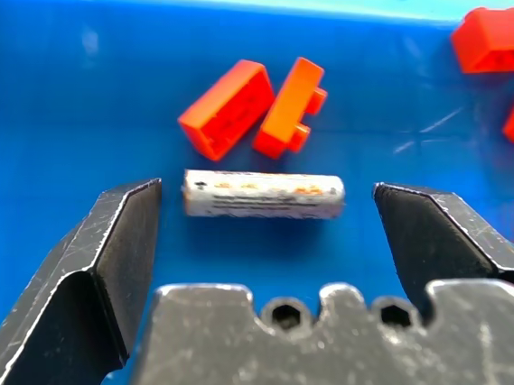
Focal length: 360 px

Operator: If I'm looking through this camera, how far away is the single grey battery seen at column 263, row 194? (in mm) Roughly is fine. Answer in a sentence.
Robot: I'd estimate 124 millimeters.
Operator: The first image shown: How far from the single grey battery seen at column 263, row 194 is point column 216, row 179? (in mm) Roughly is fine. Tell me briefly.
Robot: Roughly 17 millimeters.
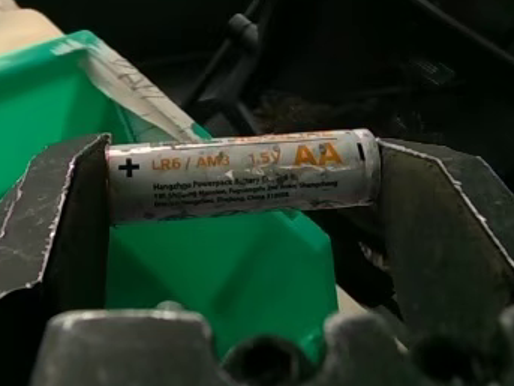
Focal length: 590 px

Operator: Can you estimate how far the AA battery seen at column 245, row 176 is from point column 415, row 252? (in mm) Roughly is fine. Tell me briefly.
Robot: Looks like 30 millimeters.
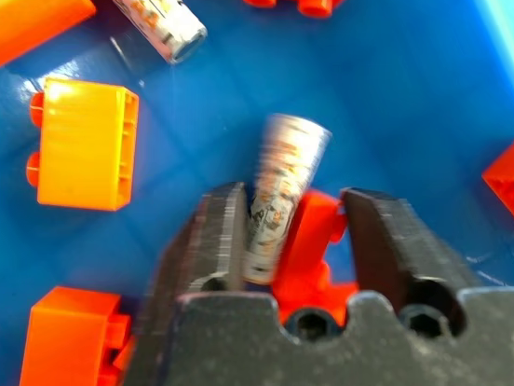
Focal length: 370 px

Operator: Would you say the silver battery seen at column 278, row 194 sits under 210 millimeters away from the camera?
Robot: Yes
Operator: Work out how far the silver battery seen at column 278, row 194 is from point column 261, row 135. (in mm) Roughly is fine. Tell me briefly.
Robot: Roughly 20 millimeters in a straight line.
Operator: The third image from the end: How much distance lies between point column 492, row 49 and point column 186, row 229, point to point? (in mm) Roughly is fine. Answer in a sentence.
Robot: My estimate is 143 millimeters.
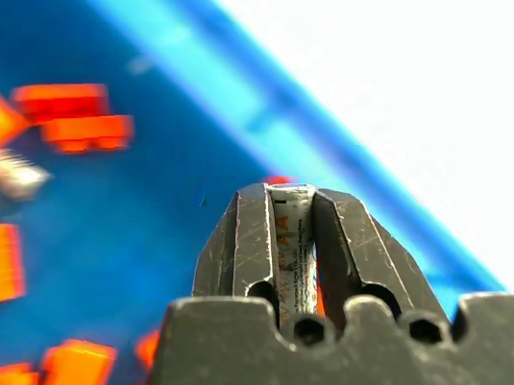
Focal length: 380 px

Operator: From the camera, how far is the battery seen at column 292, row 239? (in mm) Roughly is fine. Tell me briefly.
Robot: Looks like 104 millimeters.
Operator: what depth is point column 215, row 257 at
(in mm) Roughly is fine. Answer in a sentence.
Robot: Point column 215, row 257 sits about 70 millimeters away.
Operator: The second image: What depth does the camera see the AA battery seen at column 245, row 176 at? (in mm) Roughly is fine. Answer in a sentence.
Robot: I'd estimate 102 millimeters.
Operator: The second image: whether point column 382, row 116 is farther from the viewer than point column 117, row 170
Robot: Yes
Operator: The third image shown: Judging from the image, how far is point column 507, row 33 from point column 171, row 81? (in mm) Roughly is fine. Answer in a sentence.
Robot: It's about 93 millimeters.
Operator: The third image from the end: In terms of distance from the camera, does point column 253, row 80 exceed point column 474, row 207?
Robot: Yes
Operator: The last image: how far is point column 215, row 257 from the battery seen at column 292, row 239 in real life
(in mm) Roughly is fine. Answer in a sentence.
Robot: I get 38 millimeters.
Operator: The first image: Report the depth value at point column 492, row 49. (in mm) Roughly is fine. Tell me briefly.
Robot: 147 millimeters from the camera.
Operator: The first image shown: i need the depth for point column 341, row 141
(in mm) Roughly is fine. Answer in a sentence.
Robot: Its depth is about 150 millimeters.
